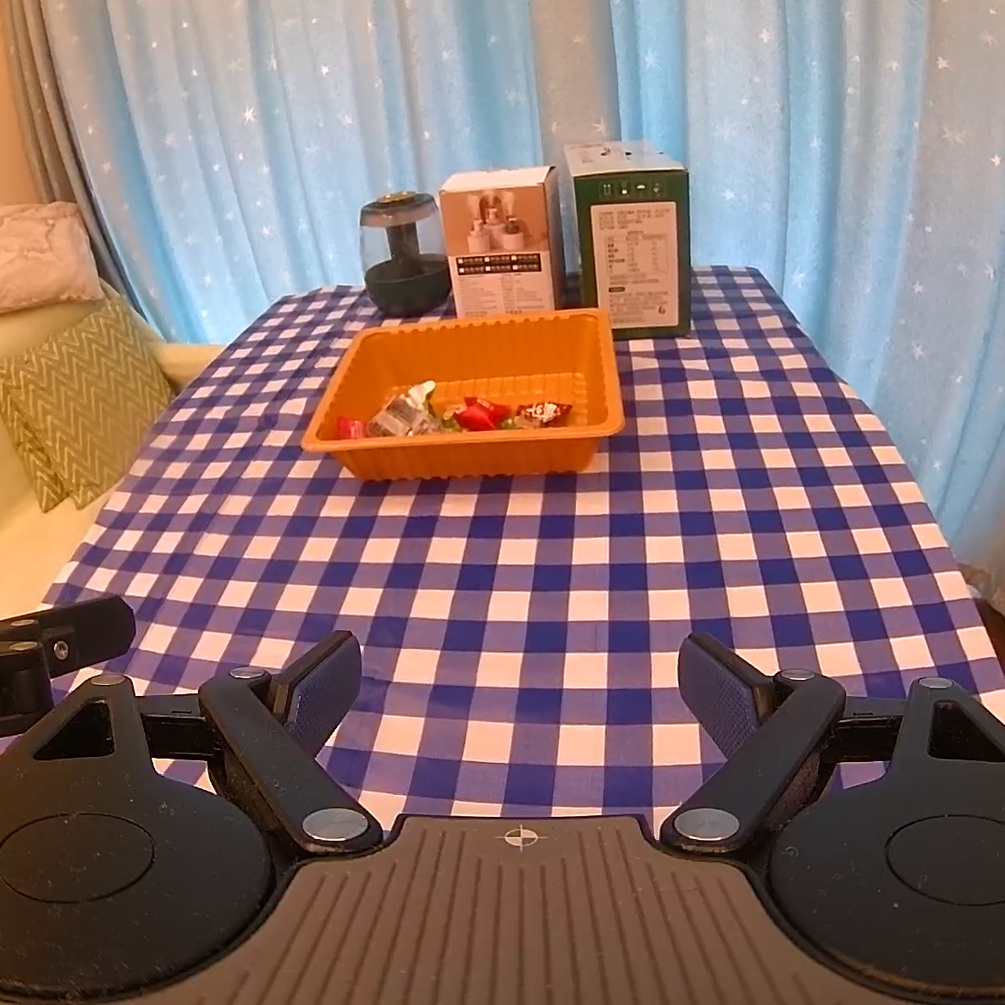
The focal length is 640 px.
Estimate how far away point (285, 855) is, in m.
0.055
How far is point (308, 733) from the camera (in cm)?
9.4
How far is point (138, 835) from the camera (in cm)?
4.9
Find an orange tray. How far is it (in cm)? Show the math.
Location: (467, 457)
Endpoints: (317, 407), (620, 388)
Apparent span = √((620 - 317)² + (407 - 388)²) = 304 px
Real span ≈ 27.6 cm
Depth = focal length · real span / apparent span = 640 · 27.6 / 304 = 58.1 cm
